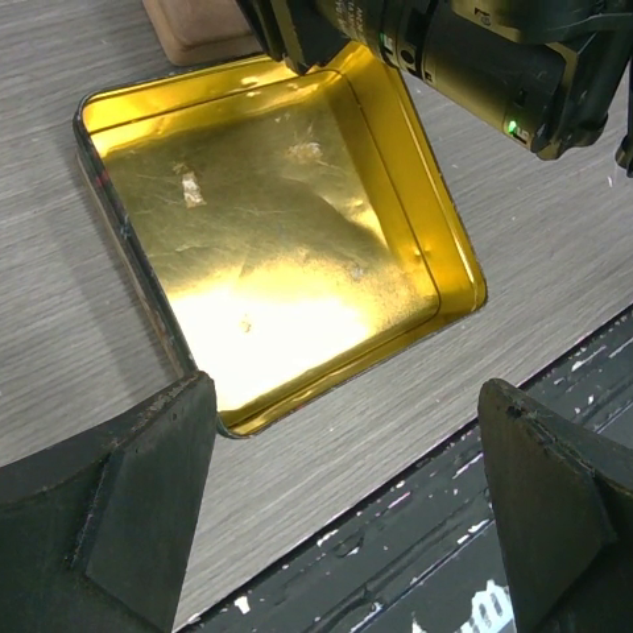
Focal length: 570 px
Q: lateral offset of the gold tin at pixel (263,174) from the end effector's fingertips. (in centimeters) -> 5.0 left
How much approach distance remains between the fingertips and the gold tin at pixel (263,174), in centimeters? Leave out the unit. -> 19.2
